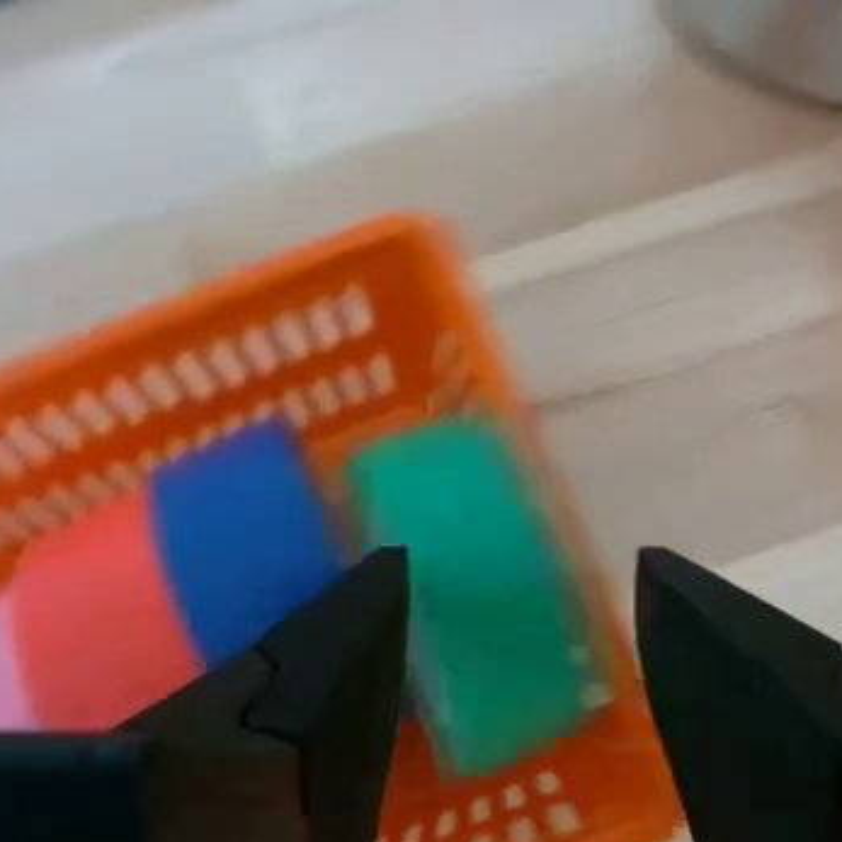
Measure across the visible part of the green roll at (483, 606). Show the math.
Actual size ≈ 5.5 cm
Opposite edges: (422, 427), (533, 750)
Size in the image = √((533 − 422)² + (750 − 427)²) = 342 px
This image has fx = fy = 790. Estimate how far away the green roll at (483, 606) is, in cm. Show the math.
Depth = focal length × actual size / size in the image = 790 × 5.5 / 342 = 12.7 cm
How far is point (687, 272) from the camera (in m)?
0.203
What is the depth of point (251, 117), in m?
0.229
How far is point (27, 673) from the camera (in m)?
0.114
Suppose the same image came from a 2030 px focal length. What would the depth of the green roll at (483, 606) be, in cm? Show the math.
Depth = focal length × actual size / size in the image = 2030 × 5.5 / 342 = 32.6 cm
